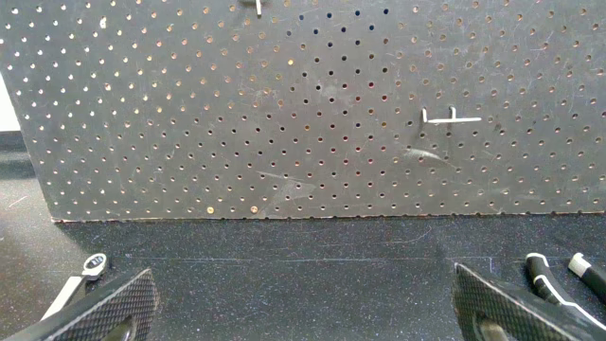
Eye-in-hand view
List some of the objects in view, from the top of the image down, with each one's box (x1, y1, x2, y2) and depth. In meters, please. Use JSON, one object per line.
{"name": "gray metal pegboard", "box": [0, 0, 606, 221], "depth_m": 0.328}
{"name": "black handled tool", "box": [526, 253, 606, 331], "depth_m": 0.239}
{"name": "silver ratchet wrench", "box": [41, 253, 107, 320], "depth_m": 0.315}

